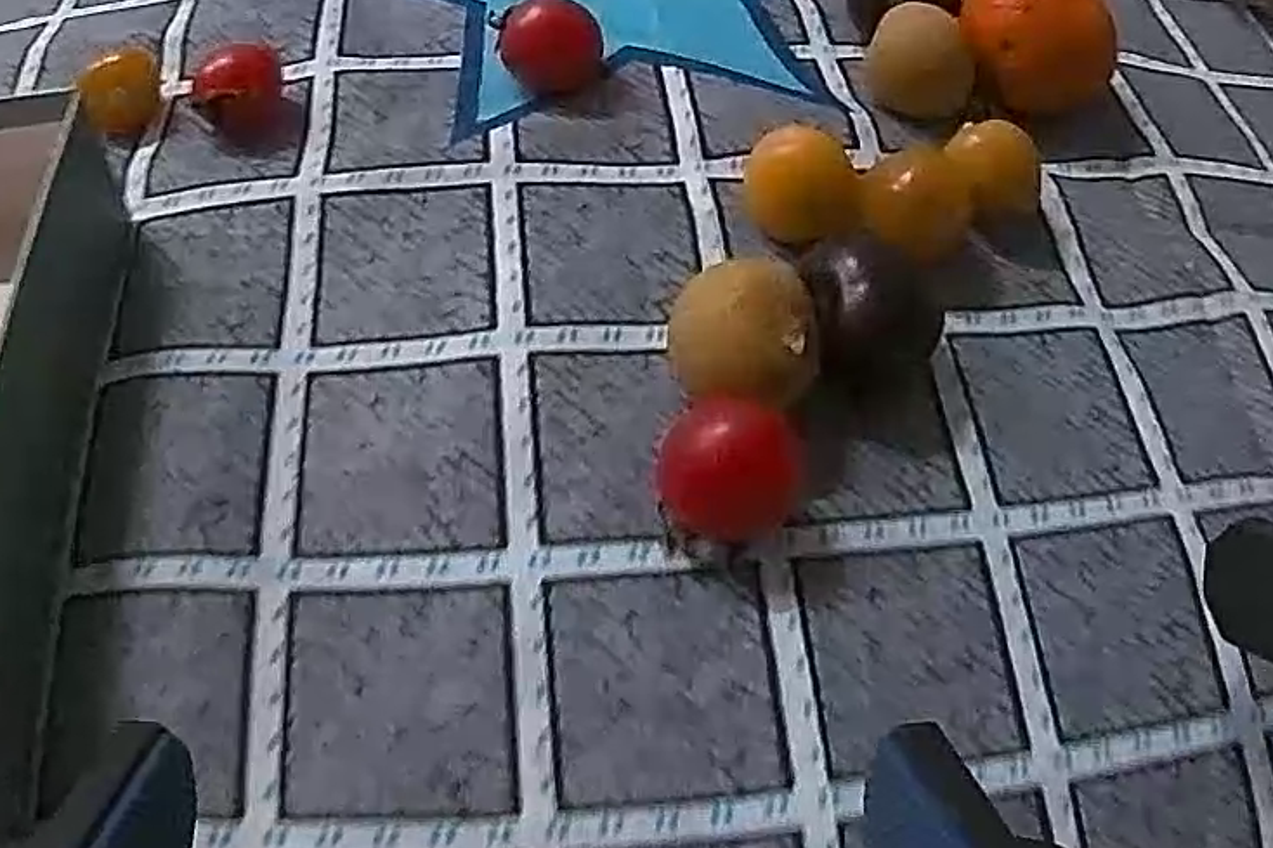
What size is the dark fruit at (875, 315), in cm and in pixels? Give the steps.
Actual size: about 2.5 cm
Endpoints: (856, 235), (891, 378)
Apparent size = sqrt((891 - 856)^2 + (378 - 235)^2) = 147 px
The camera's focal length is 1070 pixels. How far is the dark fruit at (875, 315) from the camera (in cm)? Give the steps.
Depth = focal length * actual size / apparent size = 1070 * 2.5 / 147 = 18.2 cm
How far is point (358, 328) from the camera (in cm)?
19.2
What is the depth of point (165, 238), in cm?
20.5
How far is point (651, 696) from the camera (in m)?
0.154
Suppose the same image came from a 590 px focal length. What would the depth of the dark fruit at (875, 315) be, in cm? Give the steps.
Depth = focal length * actual size / apparent size = 590 * 2.5 / 147 = 10.0 cm
